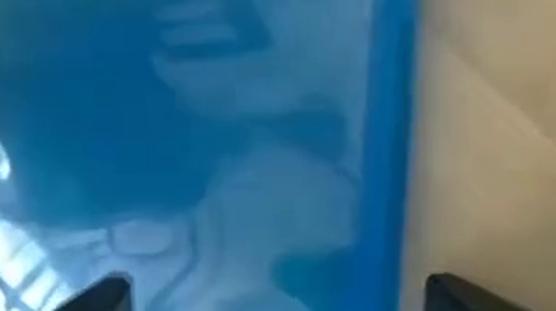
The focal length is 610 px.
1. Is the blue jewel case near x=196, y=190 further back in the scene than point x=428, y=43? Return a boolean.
true
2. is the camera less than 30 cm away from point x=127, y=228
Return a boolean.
true
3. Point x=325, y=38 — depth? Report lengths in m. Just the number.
0.11
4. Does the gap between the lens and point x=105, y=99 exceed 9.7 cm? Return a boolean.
true
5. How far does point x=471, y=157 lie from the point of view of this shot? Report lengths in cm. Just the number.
10
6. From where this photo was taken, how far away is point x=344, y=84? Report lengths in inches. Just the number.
4
